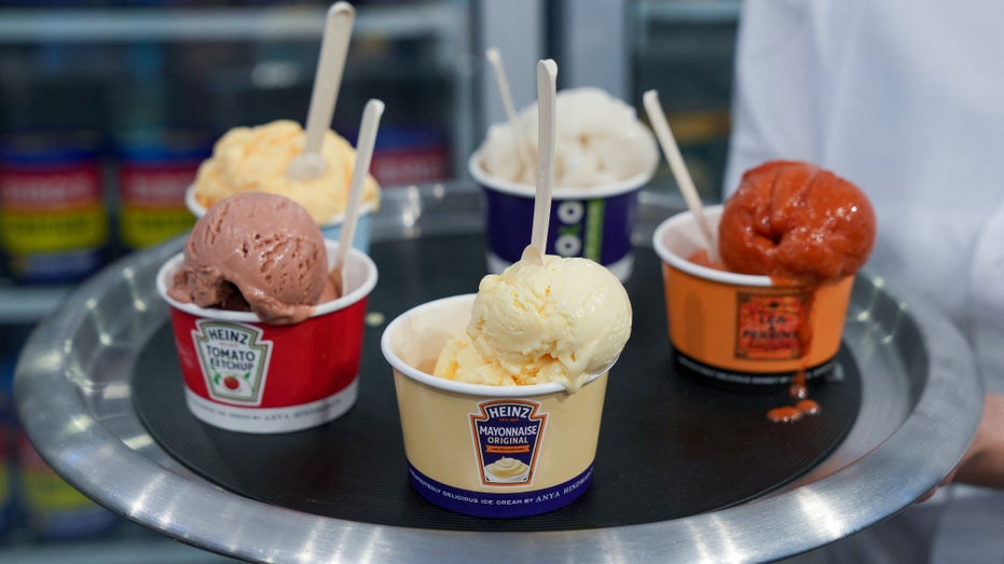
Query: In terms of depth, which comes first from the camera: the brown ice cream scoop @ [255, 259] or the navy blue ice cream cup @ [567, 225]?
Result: The brown ice cream scoop.
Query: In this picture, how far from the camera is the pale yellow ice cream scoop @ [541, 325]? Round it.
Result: Roughly 58 centimetres.
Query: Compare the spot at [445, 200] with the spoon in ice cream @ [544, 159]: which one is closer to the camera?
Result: The spoon in ice cream @ [544, 159].
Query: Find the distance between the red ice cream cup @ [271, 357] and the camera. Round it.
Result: Roughly 66 centimetres.
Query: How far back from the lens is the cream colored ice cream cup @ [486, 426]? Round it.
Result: Roughly 59 centimetres.
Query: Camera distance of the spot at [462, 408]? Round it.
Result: Roughly 59 centimetres.
